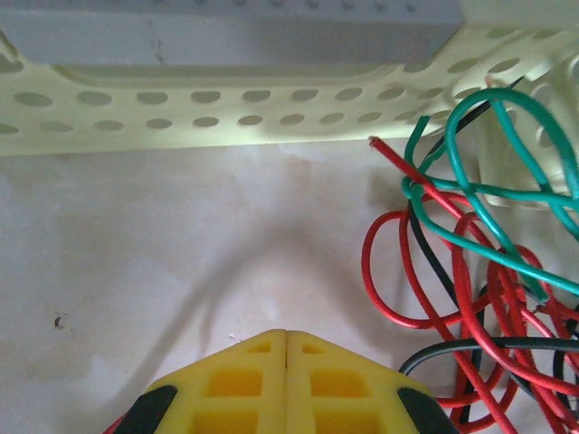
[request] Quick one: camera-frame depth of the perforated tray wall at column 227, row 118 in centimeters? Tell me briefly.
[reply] Looks like 11.5 cm.
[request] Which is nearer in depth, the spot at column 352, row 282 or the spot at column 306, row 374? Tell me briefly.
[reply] The spot at column 306, row 374, I think.
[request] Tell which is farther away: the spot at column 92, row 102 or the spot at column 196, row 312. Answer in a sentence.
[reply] The farther one is the spot at column 196, row 312.
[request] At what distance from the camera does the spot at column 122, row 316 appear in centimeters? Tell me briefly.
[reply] Somewhere near 11.6 cm.
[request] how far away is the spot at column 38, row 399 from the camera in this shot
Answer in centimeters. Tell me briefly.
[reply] Looks like 10.6 cm.
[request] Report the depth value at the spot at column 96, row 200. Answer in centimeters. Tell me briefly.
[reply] Approximately 12.4 cm.
